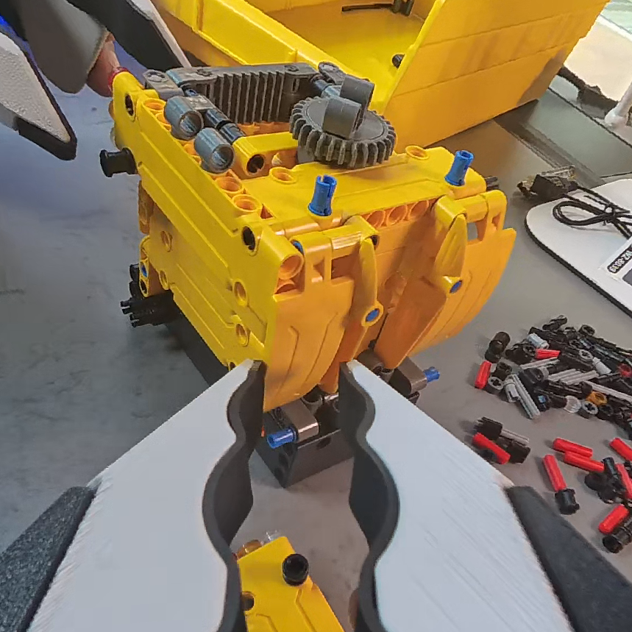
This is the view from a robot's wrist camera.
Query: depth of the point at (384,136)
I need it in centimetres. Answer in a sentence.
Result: Seen from the camera, the point at (384,136) lies at a depth of 16.9 centimetres.
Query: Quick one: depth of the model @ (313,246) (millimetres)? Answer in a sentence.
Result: The model @ (313,246) appears at a camera distance of 142 millimetres.
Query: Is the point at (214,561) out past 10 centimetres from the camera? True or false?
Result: False
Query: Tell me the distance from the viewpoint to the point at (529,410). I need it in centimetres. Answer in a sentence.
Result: The point at (529,410) is at a depth of 25.4 centimetres.
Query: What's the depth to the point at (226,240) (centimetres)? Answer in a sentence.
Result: In this image, the depth of the point at (226,240) is roughly 15.3 centimetres.
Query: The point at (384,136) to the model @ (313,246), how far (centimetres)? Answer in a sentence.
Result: The segment joining the point at (384,136) and the model @ (313,246) has a length of 4.5 centimetres.
